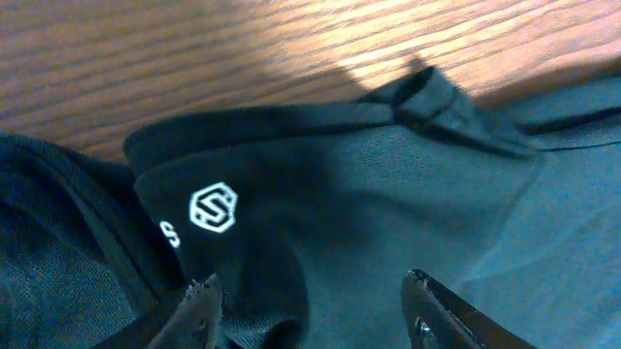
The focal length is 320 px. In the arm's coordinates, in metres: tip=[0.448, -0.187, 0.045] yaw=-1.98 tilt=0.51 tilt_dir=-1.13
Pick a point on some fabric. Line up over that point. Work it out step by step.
Fabric: pixel (303, 199)
Spot straight below the gripper: (271, 240)
Gap right in the image ≈ 0.008 m
Gap up in the image ≈ 0.022 m
Image right, in the arm's axes = (cos(yaw), sin(yaw)) = (cos(-1.98), sin(-1.98)) = (-0.398, -0.917)
Image up, in the arm's axes = (-sin(yaw), cos(yaw)) = (0.917, -0.398)
Move = gap right × image right + gap up × image up = 0.008 × (-0.398, -0.917) + 0.022 × (0.917, -0.398) = (0.017, -0.016) m
New position = tip + move = (0.448, -0.187) + (0.017, -0.016) = (0.465, -0.203) m
Length of the move = √(0.017² + (-0.016)²) = 0.023 m
Lined up to begin with (within 0.02 m)? 0.023 ≥ 0.02, so no
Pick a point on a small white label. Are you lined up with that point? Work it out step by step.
Small white label: pixel (167, 224)
Spot straight below the gripper: (271, 240)
Gap right in the image ≈ -0.042 m
Gap up in the image ≈ 0.016 m
Image right, in the arm's axes = (cos(yaw), sin(yaw)) = (cos(-1.98), sin(-1.98)) = (-0.398, -0.917)
Image up, in the arm's axes = (-sin(yaw), cos(yaw)) = (0.917, -0.398)
Move = gap right × image right + gap up × image up = -0.042 × (-0.398, -0.917) + 0.016 × (0.917, -0.398) = (0.031, 0.032) m
New position = tip + move = (0.448, -0.187) + (0.031, 0.032) = (0.479, -0.155) m
Length of the move = √(0.031² + 0.032²) = 0.045 m
Lined up (within 0.02 m)? 0.045 ≥ 0.02, so no
